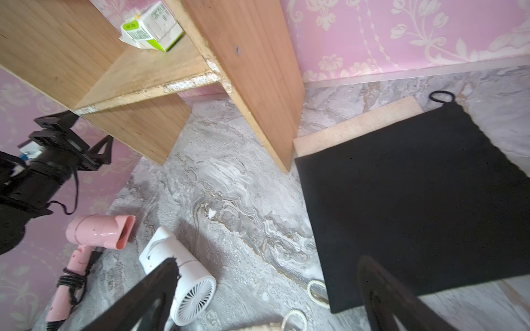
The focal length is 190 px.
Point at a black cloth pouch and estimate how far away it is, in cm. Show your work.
Location: (416, 197)
Edge pixels: (401, 121), (441, 290)
Size in the image = √((441 - 401)² + (290 - 121)²) = 174 px
Real size ≈ 20.7 cm
Distance from the camera = focal length · real size / size in the image = 190 · 20.7 / 174 = 22.6 cm
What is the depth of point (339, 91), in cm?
39.5
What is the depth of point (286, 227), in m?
0.303
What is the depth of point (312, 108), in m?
0.403
